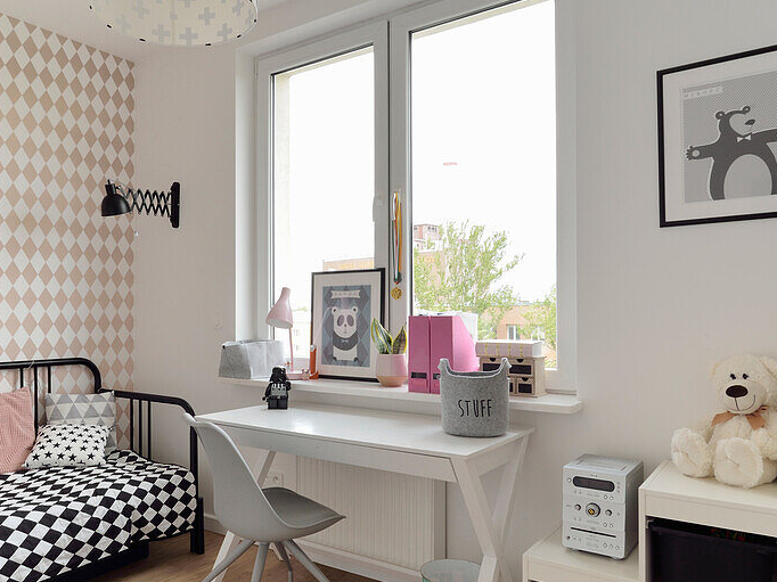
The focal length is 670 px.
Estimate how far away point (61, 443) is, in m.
3.166
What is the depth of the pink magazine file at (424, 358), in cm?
260.4
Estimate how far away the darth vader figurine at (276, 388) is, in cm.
288.9
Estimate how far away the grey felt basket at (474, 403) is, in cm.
218.2
